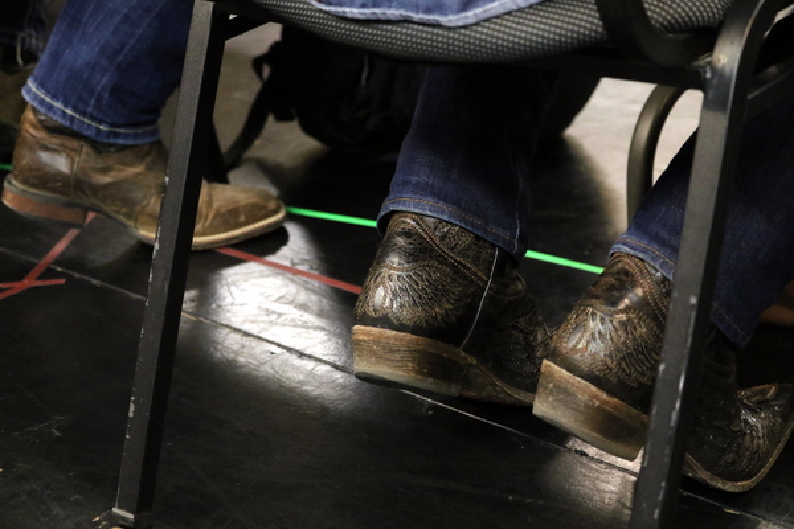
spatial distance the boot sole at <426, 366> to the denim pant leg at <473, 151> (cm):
21
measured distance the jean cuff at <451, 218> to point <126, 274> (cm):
62
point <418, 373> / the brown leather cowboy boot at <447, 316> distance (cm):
6
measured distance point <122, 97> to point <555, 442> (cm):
76
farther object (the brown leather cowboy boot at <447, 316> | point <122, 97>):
point <122, 97>
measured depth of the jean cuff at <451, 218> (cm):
132
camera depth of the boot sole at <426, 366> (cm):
131
